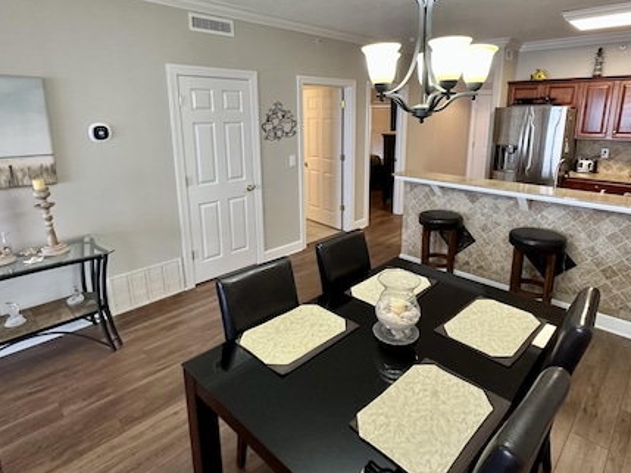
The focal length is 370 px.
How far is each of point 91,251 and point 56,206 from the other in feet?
1.54

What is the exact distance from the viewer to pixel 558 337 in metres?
1.40

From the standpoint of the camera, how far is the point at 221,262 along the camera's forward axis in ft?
12.6

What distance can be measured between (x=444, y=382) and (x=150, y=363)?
2.06 m

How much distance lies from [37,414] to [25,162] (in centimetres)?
155

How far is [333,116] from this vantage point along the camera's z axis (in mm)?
4696

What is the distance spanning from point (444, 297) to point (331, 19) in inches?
120

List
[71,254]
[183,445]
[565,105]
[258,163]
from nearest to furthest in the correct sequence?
[183,445] < [71,254] < [258,163] < [565,105]

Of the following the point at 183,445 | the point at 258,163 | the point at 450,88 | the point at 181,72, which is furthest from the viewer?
the point at 258,163

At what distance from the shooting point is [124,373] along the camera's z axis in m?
2.55

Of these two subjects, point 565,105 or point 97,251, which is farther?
point 565,105

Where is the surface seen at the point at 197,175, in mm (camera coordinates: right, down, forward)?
(-1073, -581, 3439)

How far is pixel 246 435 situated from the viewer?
3.84 ft

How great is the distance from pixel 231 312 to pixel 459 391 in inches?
37.3

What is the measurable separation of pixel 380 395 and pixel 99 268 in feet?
7.47

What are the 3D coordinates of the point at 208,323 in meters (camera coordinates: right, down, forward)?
(-0.84, 0.67, 3.07)

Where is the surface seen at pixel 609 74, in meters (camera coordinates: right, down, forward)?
(3.73, -2.06, 4.40)

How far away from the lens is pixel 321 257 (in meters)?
2.04

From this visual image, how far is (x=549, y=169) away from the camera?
4581 mm

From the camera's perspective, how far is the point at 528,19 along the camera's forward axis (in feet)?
11.7

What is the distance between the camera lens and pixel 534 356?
4.74 ft

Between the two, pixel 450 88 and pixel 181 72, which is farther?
pixel 181 72

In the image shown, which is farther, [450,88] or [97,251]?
[97,251]
